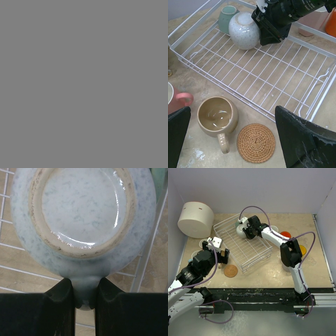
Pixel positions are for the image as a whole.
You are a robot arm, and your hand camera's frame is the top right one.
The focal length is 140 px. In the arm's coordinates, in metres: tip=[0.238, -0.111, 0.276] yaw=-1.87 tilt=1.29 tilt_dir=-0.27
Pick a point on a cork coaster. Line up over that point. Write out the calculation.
Cork coaster: pixel (256, 142)
Where the gripper would land: (246, 137)
Error right in the picture ≈ 0.024 m
Error up in the picture ≈ -0.014 m
Picture right, in the arm's axes = (cos(yaw), sin(yaw)) = (cos(-1.87), sin(-1.87)) = (-0.295, -0.956)
Picture up, in the arm's axes = (-sin(yaw), cos(yaw)) = (0.956, -0.295)
Move = error right · picture right + error up · picture up = 0.024 · (-0.295, -0.956) + (-0.014) · (0.956, -0.295) = (-0.020, -0.019) m
Goal = tip + move = (0.238, -0.111) + (-0.020, -0.019) = (0.218, -0.130) m
Distance to move = √((-0.020)² + (-0.019)²) = 0.028 m
Lined up already (within 0.02 m)? 0.028 ≥ 0.02, so no
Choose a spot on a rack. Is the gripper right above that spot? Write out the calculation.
Rack: pixel (275, 73)
Where the gripper would land: (246, 137)
Error right in the picture ≈ 0.096 m
Error up in the picture ≈ 0.193 m
Picture right, in the arm's axes = (cos(yaw), sin(yaw)) = (cos(-1.87), sin(-1.87)) = (-0.295, -0.956)
Picture up, in the arm's axes = (-sin(yaw), cos(yaw)) = (0.956, -0.295)
Move = error right · picture right + error up · picture up = 0.096 · (-0.295, -0.956) + 0.193 · (0.956, -0.295) = (0.156, -0.149) m
Goal = tip + move = (0.238, -0.111) + (0.156, -0.149) = (0.394, -0.260) m
Distance to move = √(0.156² + (-0.149)²) = 0.216 m
Lined up (within 0.02 m)? 0.216 ≥ 0.02, so no
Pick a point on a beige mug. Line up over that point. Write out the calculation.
Beige mug: pixel (217, 115)
Where the gripper would land: (246, 137)
Error right in the picture ≈ -0.078 m
Error up in the picture ≈ 0.055 m
Picture right, in the arm's axes = (cos(yaw), sin(yaw)) = (cos(-1.87), sin(-1.87)) = (-0.295, -0.956)
Picture up, in the arm's axes = (-sin(yaw), cos(yaw)) = (0.956, -0.295)
Move = error right · picture right + error up · picture up = -0.078 · (-0.295, -0.956) + 0.055 · (0.956, -0.295) = (0.076, 0.058) m
Goal = tip + move = (0.238, -0.111) + (0.076, 0.058) = (0.314, -0.053) m
Distance to move = √(0.076² + 0.058²) = 0.096 m
Lined up already (within 0.02 m)? 0.096 ≥ 0.02, so no
